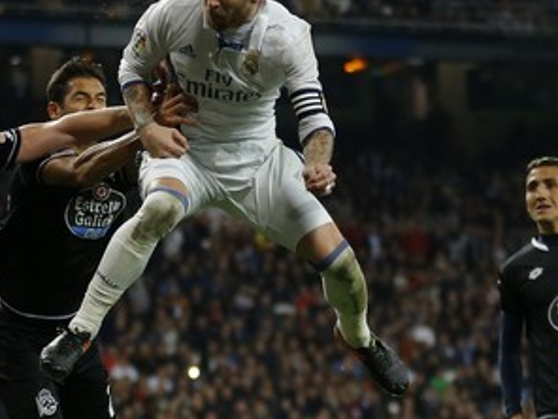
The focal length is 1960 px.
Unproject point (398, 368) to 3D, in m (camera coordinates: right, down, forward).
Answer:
(0.60, 0.79, 9.85)

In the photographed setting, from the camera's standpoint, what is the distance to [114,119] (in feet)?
31.9

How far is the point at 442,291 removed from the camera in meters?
39.9

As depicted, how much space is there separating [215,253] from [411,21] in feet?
19.8

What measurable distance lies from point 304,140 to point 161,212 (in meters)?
0.75

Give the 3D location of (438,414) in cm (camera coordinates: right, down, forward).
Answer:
(290, 373, 3606)

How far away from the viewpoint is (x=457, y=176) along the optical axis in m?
44.2

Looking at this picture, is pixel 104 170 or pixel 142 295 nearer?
pixel 104 170

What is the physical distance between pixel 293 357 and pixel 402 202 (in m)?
6.89

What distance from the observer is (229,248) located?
1537 inches

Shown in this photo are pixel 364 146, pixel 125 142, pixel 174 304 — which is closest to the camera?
pixel 125 142

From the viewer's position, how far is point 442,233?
42.1 metres

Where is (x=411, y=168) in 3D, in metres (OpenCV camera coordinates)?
(2.92, -0.89, 43.87)

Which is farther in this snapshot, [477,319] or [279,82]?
[477,319]

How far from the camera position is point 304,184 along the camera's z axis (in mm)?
9448

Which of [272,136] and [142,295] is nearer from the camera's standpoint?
[272,136]

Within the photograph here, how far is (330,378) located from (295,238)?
88.6 ft

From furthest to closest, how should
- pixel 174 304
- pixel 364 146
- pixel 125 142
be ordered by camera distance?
pixel 364 146 → pixel 174 304 → pixel 125 142

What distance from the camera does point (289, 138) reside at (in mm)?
35103

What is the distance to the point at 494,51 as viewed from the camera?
4129 centimetres

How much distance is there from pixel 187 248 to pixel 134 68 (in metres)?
29.0

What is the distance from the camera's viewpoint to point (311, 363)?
36.9 metres

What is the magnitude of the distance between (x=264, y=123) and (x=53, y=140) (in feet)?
3.47
